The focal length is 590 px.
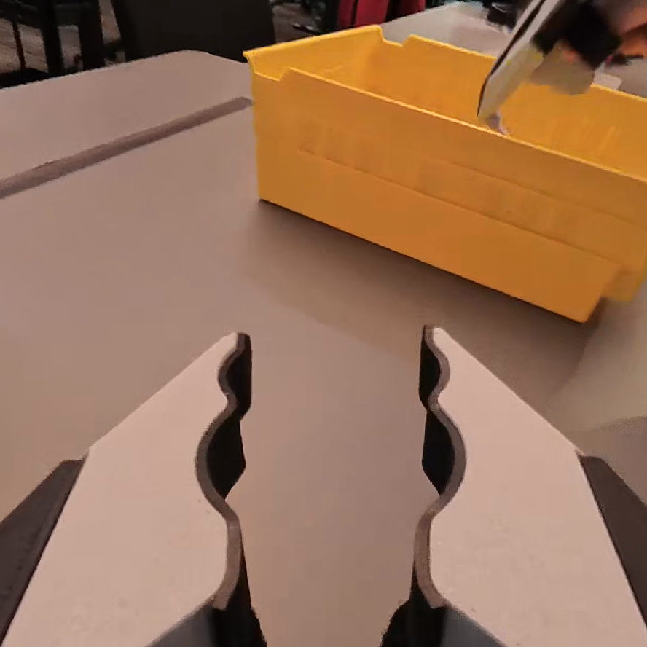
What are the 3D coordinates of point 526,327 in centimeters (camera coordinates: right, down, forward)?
(13.4, 0.5, 38.2)

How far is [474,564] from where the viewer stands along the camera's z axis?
0.07 metres

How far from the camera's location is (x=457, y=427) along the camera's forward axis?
9.8cm

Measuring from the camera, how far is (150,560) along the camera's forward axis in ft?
0.24

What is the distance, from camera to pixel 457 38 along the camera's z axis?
133.7 cm

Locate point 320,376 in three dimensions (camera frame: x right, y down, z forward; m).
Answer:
(0.000, 0.030, 0.314)

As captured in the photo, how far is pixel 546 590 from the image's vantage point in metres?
0.07

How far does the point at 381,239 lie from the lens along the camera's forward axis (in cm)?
43.9

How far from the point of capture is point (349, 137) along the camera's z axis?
1.339 ft

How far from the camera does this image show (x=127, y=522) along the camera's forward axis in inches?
3.16

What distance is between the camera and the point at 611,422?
1.029ft
